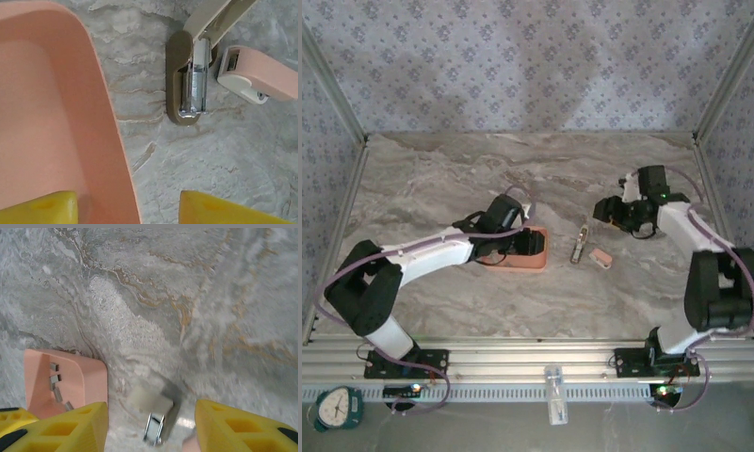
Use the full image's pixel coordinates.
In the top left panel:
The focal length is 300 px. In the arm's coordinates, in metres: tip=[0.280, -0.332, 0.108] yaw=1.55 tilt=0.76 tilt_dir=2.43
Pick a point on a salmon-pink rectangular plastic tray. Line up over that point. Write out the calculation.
Salmon-pink rectangular plastic tray: pixel (109, 133)
Going straight down, the gripper lands at: (49, 173)
Error right in the picture ≈ 0.019 m
Error up in the picture ≈ 0.022 m
Picture right, in the arm's axes = (cos(yaw), sin(yaw)) = (cos(1.55), sin(1.55)) = (0.021, 1.000)
Picture up, in the arm's axes = (-sin(yaw), cos(yaw)) = (-1.000, 0.021)
Move = error right × picture right + error up × picture up = 0.019 × (0.021, 1.000) + 0.022 × (-1.000, 0.021) = (-0.022, 0.019) m
Goal = tip + move = (0.280, -0.332) + (-0.022, 0.019) = (0.258, -0.313) m
Length of the move = √((-0.022)² + 0.019²) = 0.029 m
Lined up before the move (within 0.02 m)? 0.029 ≥ 0.02, so no
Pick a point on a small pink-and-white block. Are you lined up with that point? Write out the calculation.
Small pink-and-white block: pixel (260, 74)
Going straight down, the gripper lands at: (49, 173)
Error right in the picture ≈ 0.147 m
Error up in the picture ≈ 0.065 m
Picture right, in the arm's axes = (cos(yaw), sin(yaw)) = (cos(1.55), sin(1.55)) = (0.021, 1.000)
Picture up, in the arm's axes = (-sin(yaw), cos(yaw)) = (-1.000, 0.021)
Move = error right × picture right + error up × picture up = 0.147 × (0.021, 1.000) + 0.065 × (-1.000, 0.021) = (-0.062, 0.148) m
Goal = tip + move = (0.280, -0.332) + (-0.062, 0.148) = (0.218, -0.184) m
Length of the move = √((-0.062)² + 0.148²) = 0.160 m
Lined up (within 0.02 m)? 0.160 ≥ 0.02, so no
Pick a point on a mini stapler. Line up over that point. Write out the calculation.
Mini stapler: pixel (196, 76)
Going straight down, the gripper lands at: (49, 173)
Error right in the picture ≈ 0.095 m
Error up in the picture ≈ 0.060 m
Picture right, in the arm's axes = (cos(yaw), sin(yaw)) = (cos(1.55), sin(1.55)) = (0.021, 1.000)
Picture up, in the arm's axes = (-sin(yaw), cos(yaw)) = (-1.000, 0.021)
Move = error right × picture right + error up × picture up = 0.095 × (0.021, 1.000) + 0.060 × (-1.000, 0.021) = (-0.058, 0.096) m
Goal = tip + move = (0.280, -0.332) + (-0.058, 0.096) = (0.222, -0.236) m
Length of the move = √((-0.058)² + 0.096²) = 0.112 m
Lined up before the move (within 0.02 m)? 0.112 ≥ 0.02, so no
